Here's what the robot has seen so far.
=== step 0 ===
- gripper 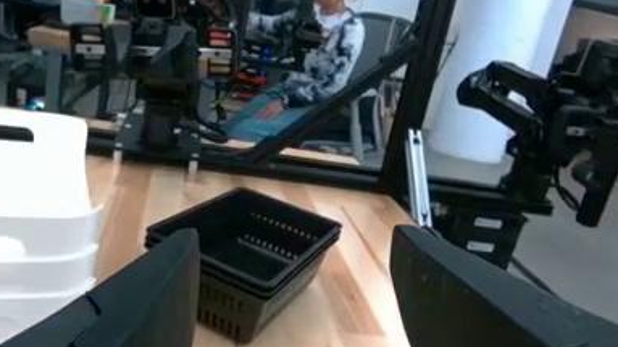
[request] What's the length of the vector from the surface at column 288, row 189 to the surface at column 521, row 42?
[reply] It's about 3446 millimetres.
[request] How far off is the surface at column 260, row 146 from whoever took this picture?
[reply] Roughly 783 millimetres from the viewpoint.
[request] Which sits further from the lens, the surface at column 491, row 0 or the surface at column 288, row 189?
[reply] It would be the surface at column 491, row 0.
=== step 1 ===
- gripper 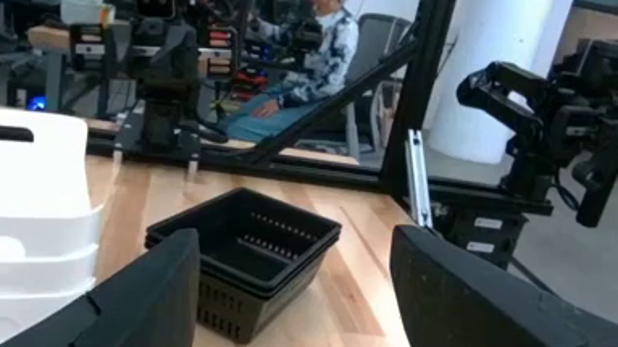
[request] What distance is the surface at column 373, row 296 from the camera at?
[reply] Estimated at 513 millimetres.
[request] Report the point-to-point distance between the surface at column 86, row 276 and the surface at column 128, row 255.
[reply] approx 207 millimetres
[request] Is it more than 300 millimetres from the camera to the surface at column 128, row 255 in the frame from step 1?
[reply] yes
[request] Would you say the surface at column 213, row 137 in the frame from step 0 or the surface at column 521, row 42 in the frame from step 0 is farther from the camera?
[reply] The surface at column 521, row 42 in the frame from step 0 is further away.
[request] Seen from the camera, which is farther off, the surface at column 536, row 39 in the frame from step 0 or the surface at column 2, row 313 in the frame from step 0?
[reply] The surface at column 536, row 39 in the frame from step 0 sits farther back.
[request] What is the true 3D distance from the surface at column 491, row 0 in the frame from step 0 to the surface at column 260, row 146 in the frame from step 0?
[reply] roughly 3479 millimetres
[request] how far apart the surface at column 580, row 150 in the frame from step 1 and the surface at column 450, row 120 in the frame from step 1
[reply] The distance is about 3168 millimetres.
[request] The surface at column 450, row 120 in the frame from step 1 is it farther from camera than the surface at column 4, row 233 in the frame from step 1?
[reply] yes
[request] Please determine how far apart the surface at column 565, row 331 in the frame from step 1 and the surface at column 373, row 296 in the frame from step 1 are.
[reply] I get 458 millimetres.
